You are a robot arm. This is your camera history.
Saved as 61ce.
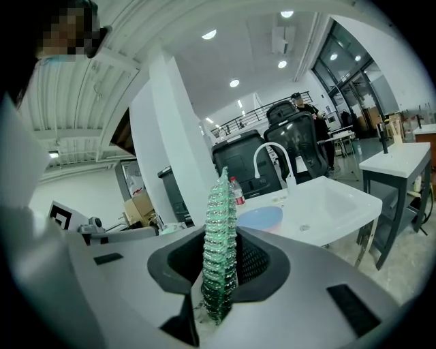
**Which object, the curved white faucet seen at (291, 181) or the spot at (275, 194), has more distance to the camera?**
spot at (275, 194)

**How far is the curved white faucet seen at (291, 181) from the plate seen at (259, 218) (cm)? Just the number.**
30

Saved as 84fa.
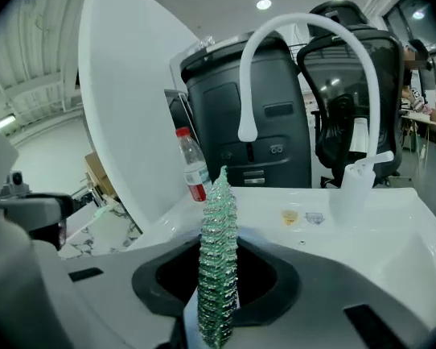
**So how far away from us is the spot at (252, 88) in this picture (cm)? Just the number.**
42

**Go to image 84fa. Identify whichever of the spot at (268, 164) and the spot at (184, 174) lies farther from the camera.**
spot at (268, 164)

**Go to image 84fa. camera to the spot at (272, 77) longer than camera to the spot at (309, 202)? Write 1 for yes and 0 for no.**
1

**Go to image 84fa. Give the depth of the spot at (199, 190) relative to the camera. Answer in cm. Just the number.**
31

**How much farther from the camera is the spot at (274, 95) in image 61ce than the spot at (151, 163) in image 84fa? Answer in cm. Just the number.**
406

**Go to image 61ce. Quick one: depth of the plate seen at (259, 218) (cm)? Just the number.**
51

